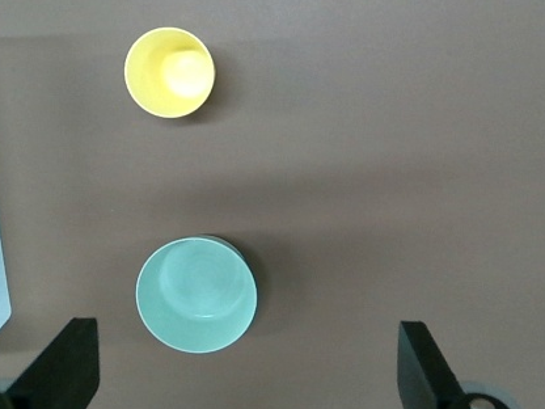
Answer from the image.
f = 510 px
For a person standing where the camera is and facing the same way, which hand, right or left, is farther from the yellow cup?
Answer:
Right.
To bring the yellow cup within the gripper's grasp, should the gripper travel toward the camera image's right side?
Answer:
No.
